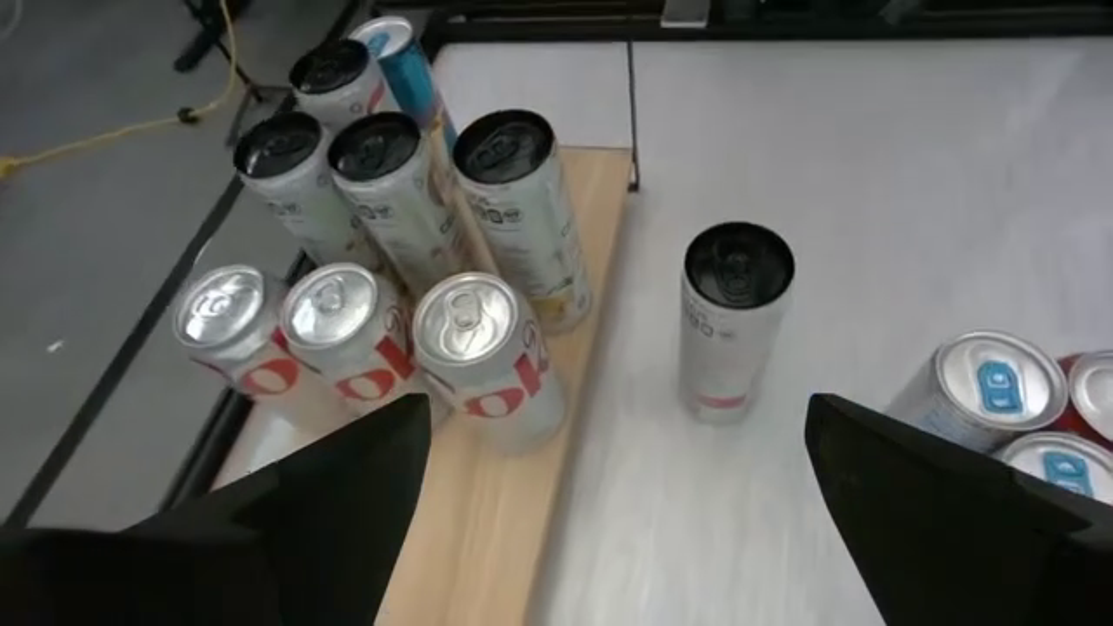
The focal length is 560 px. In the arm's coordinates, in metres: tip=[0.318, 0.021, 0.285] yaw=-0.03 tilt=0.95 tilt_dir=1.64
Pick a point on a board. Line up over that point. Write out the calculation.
Board: pixel (557, 437)
Where the gripper would land: (647, 606)
Error right in the image: about -0.049 m
Error up in the image: about 0.095 m
Image right, in the arm's axes = (cos(yaw), sin(yaw)) = (cos(-0.03), sin(-0.03)) = (1.000, -0.030)
Image up, in the arm's axes = (-sin(yaw), cos(yaw)) = (0.030, 1.000)
Move = error right * image right + error up * image up = -0.049 * (1.000, -0.030) + 0.095 * (0.030, 1.000) = (-0.046, 0.096) m
Target = tip + move = (0.318, 0.021) + (-0.046, 0.096) = (0.272, 0.117) m
Length of the move = sqrt((-0.046)^2 + 0.096^2) = 0.106 m
Already lined up (within 0.02 m)? 0.106 >= 0.02, so no
